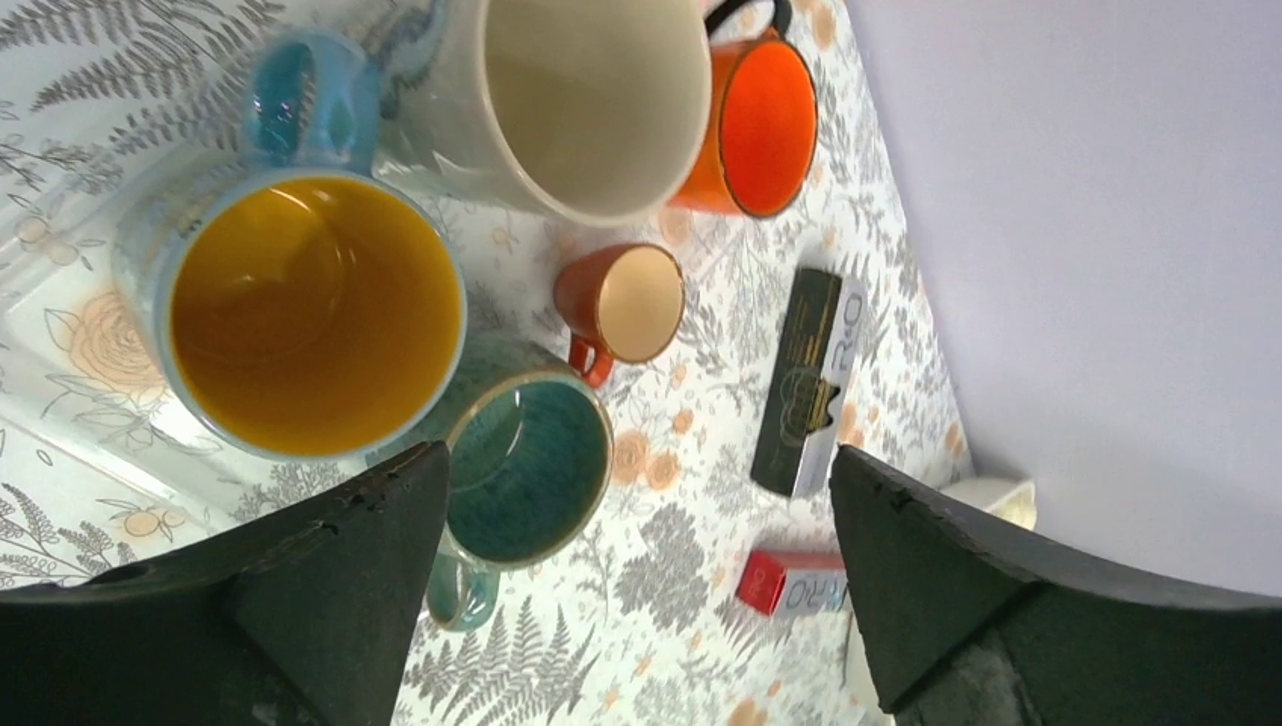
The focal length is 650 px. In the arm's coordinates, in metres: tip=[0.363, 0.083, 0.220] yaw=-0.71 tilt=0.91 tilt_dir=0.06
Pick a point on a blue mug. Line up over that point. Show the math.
Blue mug: pixel (519, 419)
Going straight down, the gripper lands at: (435, 362)
Error right in the image: about 0.086 m
Error up in the image: about -0.070 m
Image right, in the arm's axes = (cos(yaw), sin(yaw)) = (cos(-0.71), sin(-0.71)) = (0.758, -0.652)
Image up, in the arm's axes = (-sin(yaw), cos(yaw)) = (0.652, 0.758)
Move = error right * image right + error up * image up = 0.086 * (0.758, -0.652) + (-0.070) * (0.652, 0.758) = (0.020, -0.109) m
Goal = tip + move = (0.363, 0.083) + (0.020, -0.109) = (0.383, -0.026) m
Distance to move = sqrt(0.020^2 + (-0.109)^2) = 0.111 m
Lined up already (within 0.02 m)? 0.111 >= 0.02, so no
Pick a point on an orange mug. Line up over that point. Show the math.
Orange mug: pixel (620, 288)
Going straight down, the gripper lands at: (435, 362)
Error right in the image: about 0.125 m
Error up in the image: about 0.005 m
Image right, in the arm's axes = (cos(yaw), sin(yaw)) = (cos(-0.71), sin(-0.71)) = (0.758, -0.652)
Image up, in the arm's axes = (-sin(yaw), cos(yaw)) = (0.652, 0.758)
Move = error right * image right + error up * image up = 0.125 * (0.758, -0.652) + 0.005 * (0.652, 0.758) = (0.098, -0.078) m
Goal = tip + move = (0.363, 0.083) + (0.098, -0.078) = (0.461, 0.005) m
Distance to move = sqrt(0.098^2 + (-0.078)^2) = 0.125 m
Lined up already (within 0.02 m)? 0.125 >= 0.02, so no
